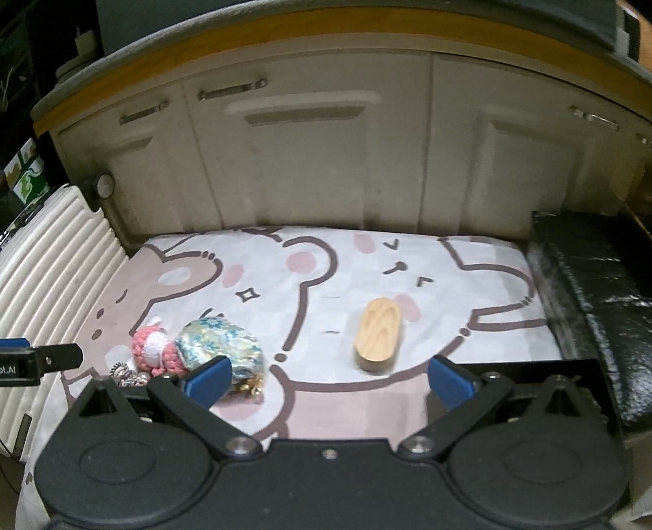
Of the spot at pixel (x=547, y=217) and the spot at pixel (x=270, y=28), the camera is farther from the spot at pixel (x=547, y=217).
Of the spot at pixel (x=530, y=275) and the spot at pixel (x=444, y=221), the camera is farther from the spot at pixel (x=444, y=221).
Of the spot at pixel (x=211, y=343) and the spot at pixel (x=181, y=246), the camera is farther from the spot at pixel (x=181, y=246).
